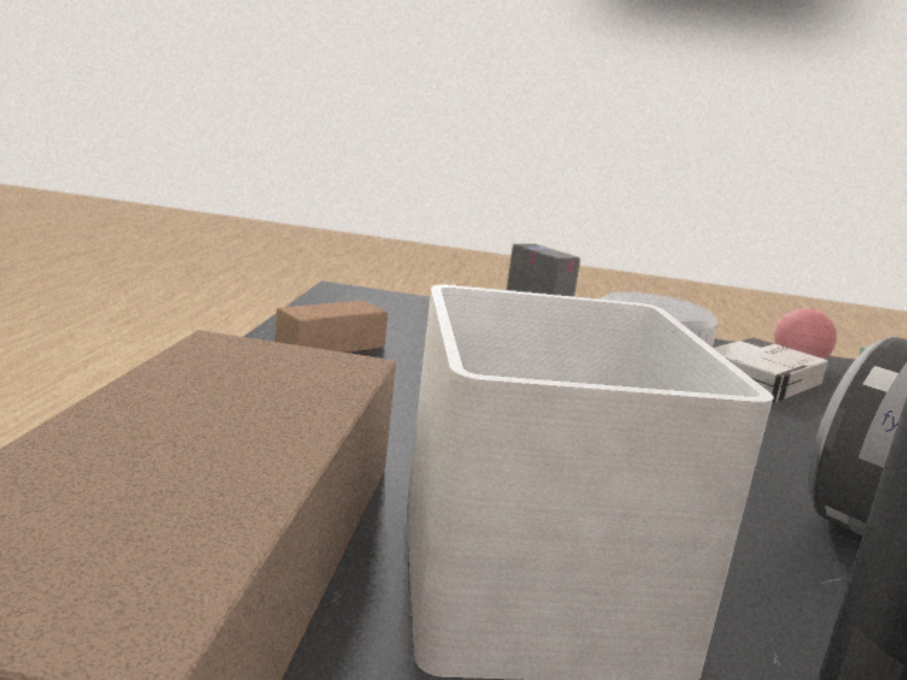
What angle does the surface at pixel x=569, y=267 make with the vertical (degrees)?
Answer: 1
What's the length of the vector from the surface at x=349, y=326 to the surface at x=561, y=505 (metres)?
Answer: 0.289
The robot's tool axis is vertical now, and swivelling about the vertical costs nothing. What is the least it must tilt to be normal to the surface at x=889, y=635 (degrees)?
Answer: 90
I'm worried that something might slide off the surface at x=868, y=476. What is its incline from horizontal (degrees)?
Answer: 86
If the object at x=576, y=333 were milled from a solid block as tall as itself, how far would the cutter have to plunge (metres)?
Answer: 0.089
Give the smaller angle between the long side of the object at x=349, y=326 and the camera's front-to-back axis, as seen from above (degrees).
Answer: 48
